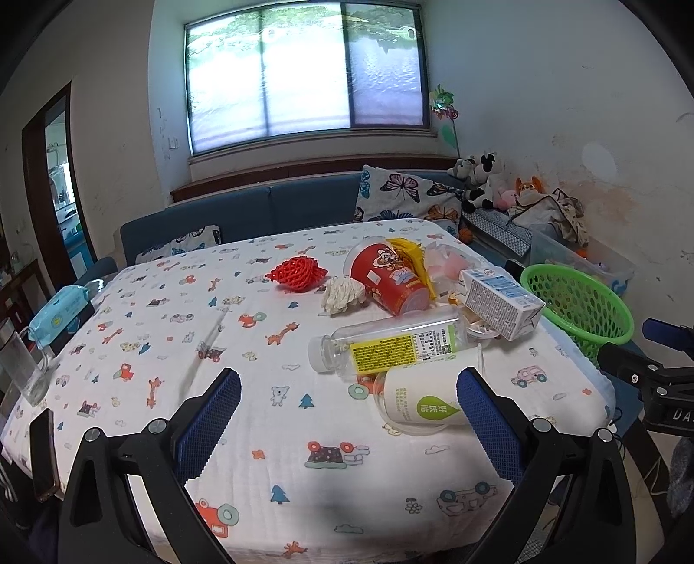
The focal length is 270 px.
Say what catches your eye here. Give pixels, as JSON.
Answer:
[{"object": "clear plastic bottle", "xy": [391, 352]}]

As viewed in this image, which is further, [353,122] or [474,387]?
[353,122]

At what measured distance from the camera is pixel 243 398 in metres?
0.266

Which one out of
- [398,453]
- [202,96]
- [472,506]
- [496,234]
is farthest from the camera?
[202,96]

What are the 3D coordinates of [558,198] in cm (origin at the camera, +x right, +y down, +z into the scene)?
(97.4, -44.5, 87.5)

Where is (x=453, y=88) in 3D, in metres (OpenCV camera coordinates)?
(0.789, -1.529, 1.416)

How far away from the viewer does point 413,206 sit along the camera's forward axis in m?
1.309

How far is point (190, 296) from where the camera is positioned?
467 millimetres

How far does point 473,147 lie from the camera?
4.690 feet

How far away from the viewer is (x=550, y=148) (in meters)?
0.856

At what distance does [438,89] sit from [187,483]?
1929 mm

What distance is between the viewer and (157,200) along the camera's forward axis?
4.322ft

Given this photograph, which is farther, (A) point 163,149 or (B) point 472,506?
(A) point 163,149

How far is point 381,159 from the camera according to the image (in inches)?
63.00

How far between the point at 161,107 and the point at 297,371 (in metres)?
1.992

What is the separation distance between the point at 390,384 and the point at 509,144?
158.0 centimetres

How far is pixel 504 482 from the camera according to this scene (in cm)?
16.0

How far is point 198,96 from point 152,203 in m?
1.079
